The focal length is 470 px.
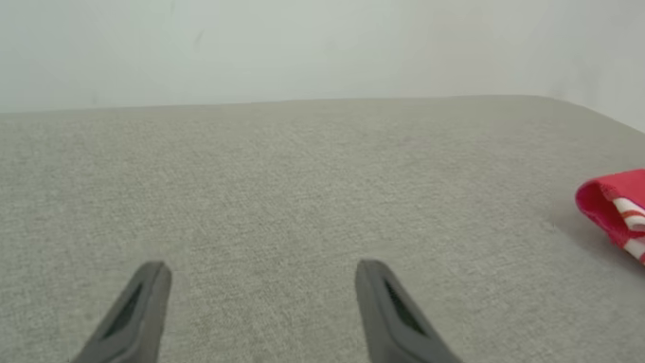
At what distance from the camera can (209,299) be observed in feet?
0.55

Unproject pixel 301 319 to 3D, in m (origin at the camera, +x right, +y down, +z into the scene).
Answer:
(-0.008, 0.051, 0.171)

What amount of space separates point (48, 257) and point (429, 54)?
670 millimetres

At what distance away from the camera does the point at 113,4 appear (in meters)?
0.46

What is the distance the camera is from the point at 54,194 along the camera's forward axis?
200 mm

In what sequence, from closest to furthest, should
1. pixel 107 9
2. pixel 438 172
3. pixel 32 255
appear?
pixel 32 255, pixel 438 172, pixel 107 9

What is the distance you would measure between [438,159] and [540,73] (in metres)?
0.66

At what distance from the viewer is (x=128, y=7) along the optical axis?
1.546 ft

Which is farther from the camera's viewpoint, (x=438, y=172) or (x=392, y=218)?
(x=438, y=172)

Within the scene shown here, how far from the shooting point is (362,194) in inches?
10.33

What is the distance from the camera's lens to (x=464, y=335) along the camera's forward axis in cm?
18.7

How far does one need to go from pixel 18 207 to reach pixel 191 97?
39.2 cm

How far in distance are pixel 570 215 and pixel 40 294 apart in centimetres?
29.4

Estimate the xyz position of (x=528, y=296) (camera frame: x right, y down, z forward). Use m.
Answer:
(0.090, 0.051, 0.220)

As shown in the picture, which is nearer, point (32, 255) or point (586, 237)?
point (32, 255)

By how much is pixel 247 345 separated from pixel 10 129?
0.20 meters

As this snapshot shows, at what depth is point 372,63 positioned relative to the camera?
0.69 metres

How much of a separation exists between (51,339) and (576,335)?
0.666 ft

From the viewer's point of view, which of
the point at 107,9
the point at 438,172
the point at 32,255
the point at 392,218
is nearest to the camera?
the point at 32,255

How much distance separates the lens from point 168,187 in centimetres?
22.4

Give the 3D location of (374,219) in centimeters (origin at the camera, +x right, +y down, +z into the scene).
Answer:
(2.6, 2.0, 24.3)

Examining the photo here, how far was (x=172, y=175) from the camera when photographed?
23.5 cm

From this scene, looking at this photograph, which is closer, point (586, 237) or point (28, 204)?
point (28, 204)
